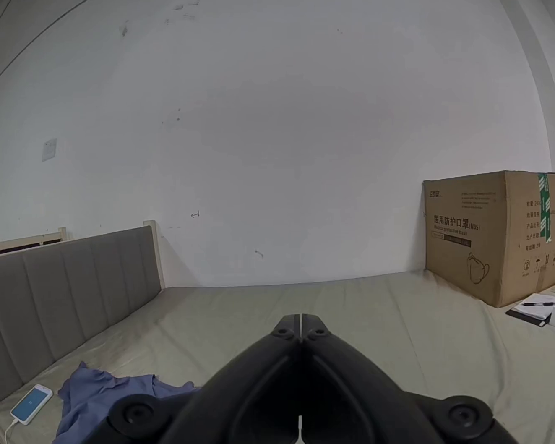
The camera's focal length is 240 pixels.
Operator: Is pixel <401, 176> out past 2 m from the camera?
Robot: no
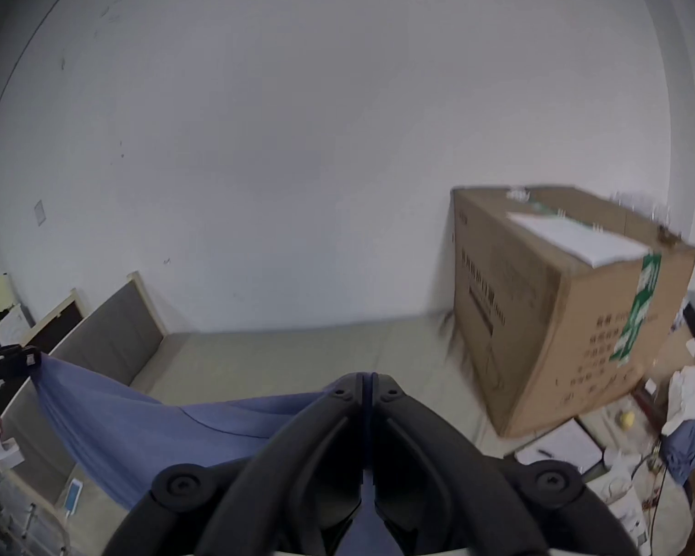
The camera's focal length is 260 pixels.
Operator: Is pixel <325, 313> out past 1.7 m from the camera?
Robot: no
